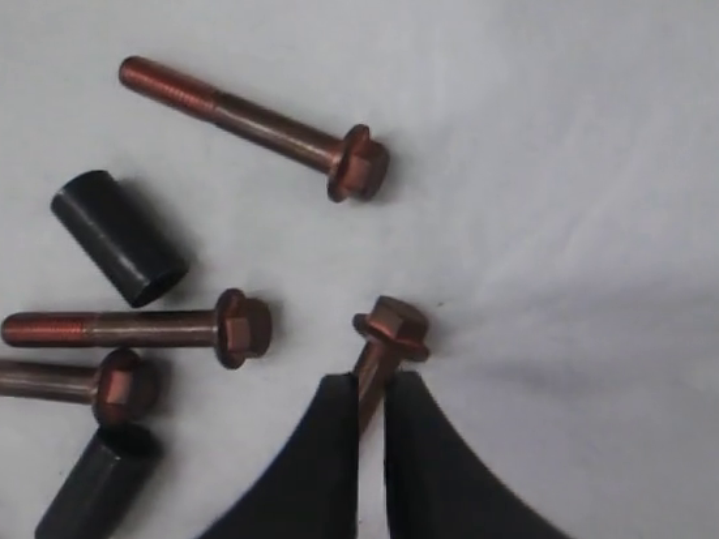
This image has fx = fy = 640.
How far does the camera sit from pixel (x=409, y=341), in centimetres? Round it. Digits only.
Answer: 16
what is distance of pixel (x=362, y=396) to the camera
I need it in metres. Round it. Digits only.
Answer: 0.16
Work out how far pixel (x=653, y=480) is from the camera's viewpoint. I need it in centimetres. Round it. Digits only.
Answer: 16
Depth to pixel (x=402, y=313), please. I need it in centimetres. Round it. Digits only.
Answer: 16
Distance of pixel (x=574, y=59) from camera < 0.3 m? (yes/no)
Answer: Yes
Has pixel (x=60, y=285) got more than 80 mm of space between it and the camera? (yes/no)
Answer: Yes
